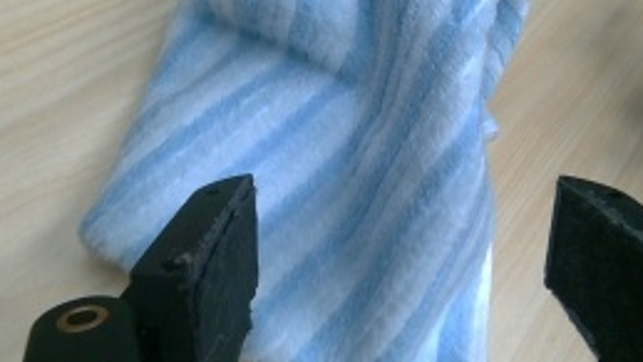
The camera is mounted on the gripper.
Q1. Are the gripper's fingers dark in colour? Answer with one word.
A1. Yes

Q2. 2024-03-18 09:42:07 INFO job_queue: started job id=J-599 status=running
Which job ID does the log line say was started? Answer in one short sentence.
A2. The job ID is J-599.

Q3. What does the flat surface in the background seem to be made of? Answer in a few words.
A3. Light-coloured wood

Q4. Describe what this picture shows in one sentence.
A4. A soft blue and white striped cloth lies folded on a pale wood-grain surface, with two black gripper fingers reaching in from the lower left and the right.

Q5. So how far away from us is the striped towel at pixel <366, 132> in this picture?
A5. 17.0 centimetres

